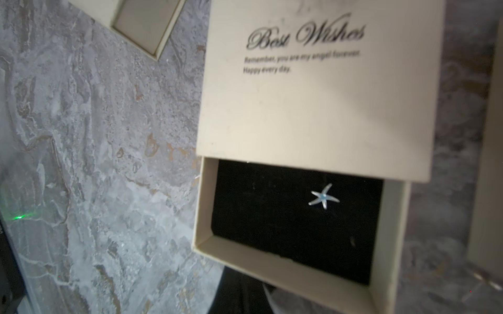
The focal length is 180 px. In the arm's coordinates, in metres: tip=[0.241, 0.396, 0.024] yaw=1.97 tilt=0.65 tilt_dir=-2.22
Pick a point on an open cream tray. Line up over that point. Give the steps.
Open cream tray: at (144, 21)
Spot straight below the gripper: (248, 248)
Gap right in the image ≈ -0.065 m
Gap up in the image ≈ 0.134 m
Image right, in the arm's axes = (cos(yaw), sin(yaw)) = (cos(1.97), sin(1.97)) = (-0.389, 0.921)
Image up, in the arm's axes = (-sin(yaw), cos(yaw)) = (-0.921, -0.389)
Move = gap right × image right + gap up × image up = -0.065 × (-0.389, 0.921) + 0.134 × (-0.921, -0.389) = (-0.098, -0.112) m
Goal = tip + move = (0.241, 0.396) + (-0.098, -0.112) = (0.143, 0.284) m
Distance to move = √((-0.098)² + (-0.112)²) = 0.149 m
Already lined up (within 0.02 m)? 0.149 ≥ 0.02, so no
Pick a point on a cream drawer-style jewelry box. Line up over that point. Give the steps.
Cream drawer-style jewelry box: at (316, 108)
Spot straight below the gripper: (248, 248)
Gap right in the image ≈ 0.038 m
Gap up in the image ≈ 0.063 m
Image right, in the arm's axes = (cos(yaw), sin(yaw)) = (cos(1.97), sin(1.97)) = (-0.389, 0.921)
Image up, in the arm's axes = (-sin(yaw), cos(yaw)) = (-0.921, -0.389)
Move = gap right × image right + gap up × image up = 0.038 × (-0.389, 0.921) + 0.063 × (-0.921, -0.389) = (-0.073, 0.010) m
Goal = tip + move = (0.241, 0.396) + (-0.073, 0.010) = (0.168, 0.406) m
Distance to move = √((-0.073)² + 0.010²) = 0.074 m
Already lined up (within 0.02 m)? 0.074 ≥ 0.02, so no
